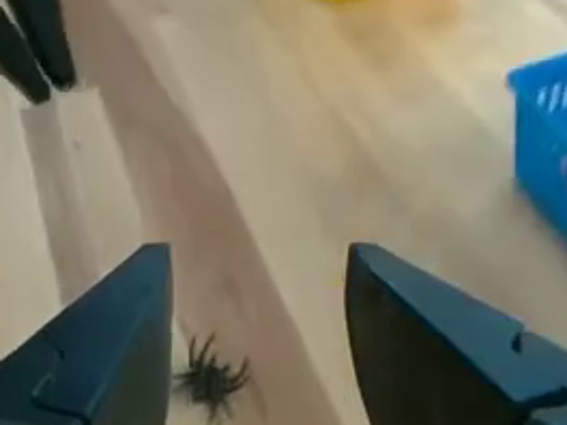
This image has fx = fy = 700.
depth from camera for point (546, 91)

31.1 cm

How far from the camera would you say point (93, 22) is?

41.0 cm

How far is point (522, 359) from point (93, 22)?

38.8 cm

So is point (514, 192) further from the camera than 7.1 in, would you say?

yes

